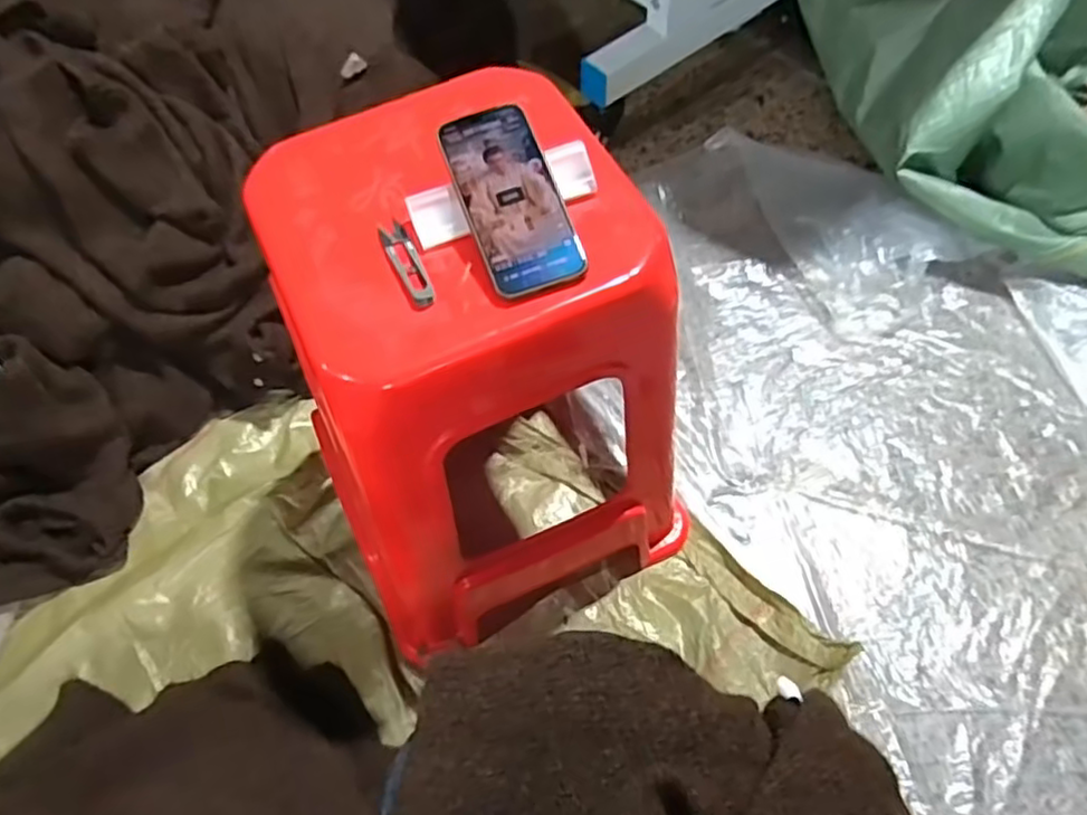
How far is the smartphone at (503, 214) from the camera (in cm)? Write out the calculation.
Opposite edges: (476, 113), (546, 290)
Actual size across the view ≈ 14.9 cm
Apparent size = √((546 - 476)² + (290 - 113)²) = 190 px
Focal length ≈ 710 px
Depth = focal length × actual size / apparent size = 710 × 14.9 / 190 = 55.7 cm
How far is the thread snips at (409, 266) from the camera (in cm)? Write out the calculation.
Opposite edges: (392, 227), (427, 308)
Actual size across the view ≈ 7.1 cm
Apparent size = √((427 - 392)² + (308 - 227)²) = 88 px
Depth = focal length × actual size / apparent size = 710 × 7.1 / 88 = 57.3 cm
